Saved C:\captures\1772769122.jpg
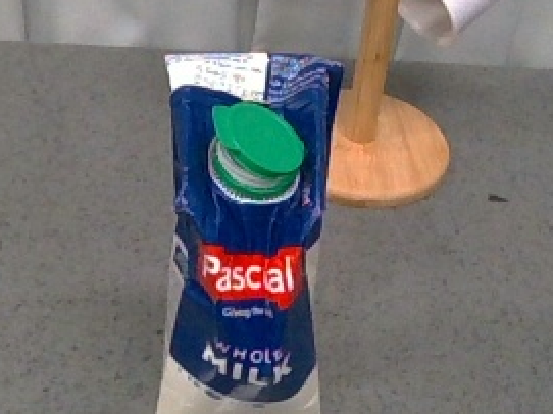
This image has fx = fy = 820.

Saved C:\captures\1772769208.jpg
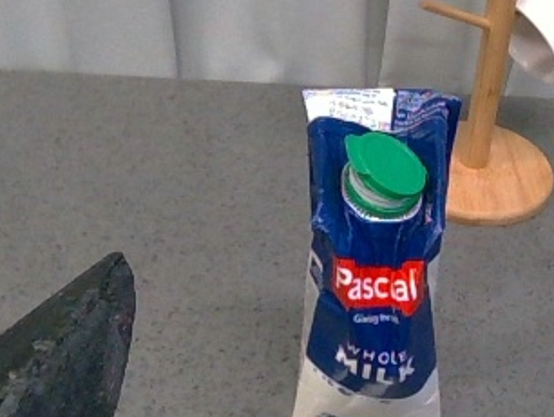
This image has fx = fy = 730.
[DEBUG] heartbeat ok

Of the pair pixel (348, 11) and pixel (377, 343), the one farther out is pixel (348, 11).
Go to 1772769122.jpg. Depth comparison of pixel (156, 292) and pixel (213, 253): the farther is pixel (156, 292).
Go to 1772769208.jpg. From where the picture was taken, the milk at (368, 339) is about 0.274 metres away.
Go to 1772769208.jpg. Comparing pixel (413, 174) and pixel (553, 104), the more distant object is pixel (553, 104).
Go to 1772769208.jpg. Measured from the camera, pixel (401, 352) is 0.276 metres away.
